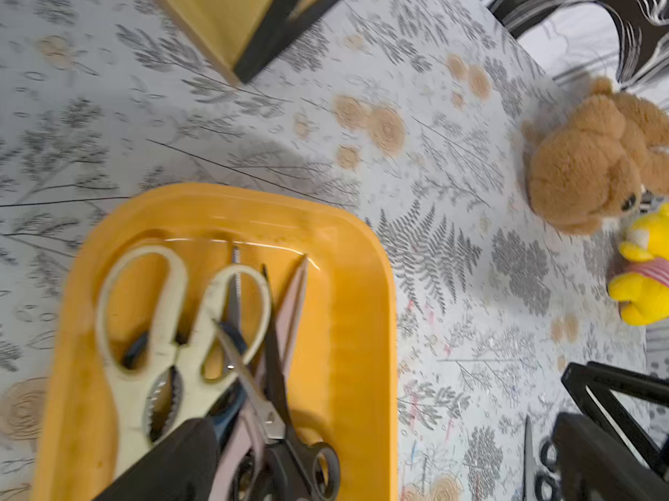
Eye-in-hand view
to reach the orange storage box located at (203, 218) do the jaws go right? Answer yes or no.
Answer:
no
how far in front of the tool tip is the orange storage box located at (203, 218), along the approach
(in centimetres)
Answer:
12.4 centimetres
